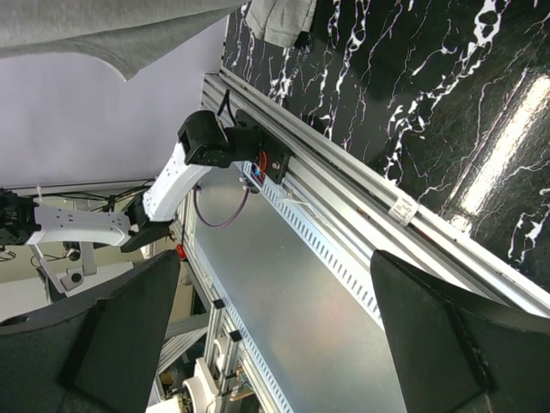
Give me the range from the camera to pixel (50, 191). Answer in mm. Depth: 769 mm.
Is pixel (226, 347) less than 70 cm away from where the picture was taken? no
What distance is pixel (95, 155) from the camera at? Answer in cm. That's 79.1 cm.
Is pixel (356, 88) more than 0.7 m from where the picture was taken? no
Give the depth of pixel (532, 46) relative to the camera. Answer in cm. 27.1 cm.
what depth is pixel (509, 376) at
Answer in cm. I'd say 6.0 cm.
